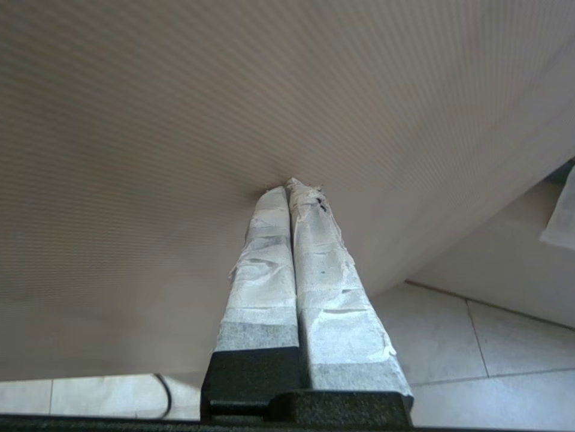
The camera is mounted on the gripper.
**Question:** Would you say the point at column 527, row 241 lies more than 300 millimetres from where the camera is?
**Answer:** Yes.

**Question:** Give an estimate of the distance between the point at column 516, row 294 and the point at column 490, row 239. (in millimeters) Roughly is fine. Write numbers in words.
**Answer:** Two hundred forty-eight millimetres.

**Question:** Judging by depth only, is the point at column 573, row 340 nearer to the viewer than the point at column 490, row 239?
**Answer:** No.

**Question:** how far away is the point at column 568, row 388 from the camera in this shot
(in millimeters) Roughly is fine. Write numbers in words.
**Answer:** Eight hundred twenty-four millimetres.

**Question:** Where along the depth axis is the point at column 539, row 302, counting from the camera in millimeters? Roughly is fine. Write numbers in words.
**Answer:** Seven hundred thirty-nine millimetres.

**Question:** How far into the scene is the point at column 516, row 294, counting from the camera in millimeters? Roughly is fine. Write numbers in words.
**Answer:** Seven hundred forty-five millimetres.

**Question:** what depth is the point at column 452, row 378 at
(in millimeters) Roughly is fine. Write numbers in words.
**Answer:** Eight hundred twenty-four millimetres.

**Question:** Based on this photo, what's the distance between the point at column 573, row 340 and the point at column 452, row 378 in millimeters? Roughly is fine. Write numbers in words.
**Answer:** Two hundred eighty millimetres.

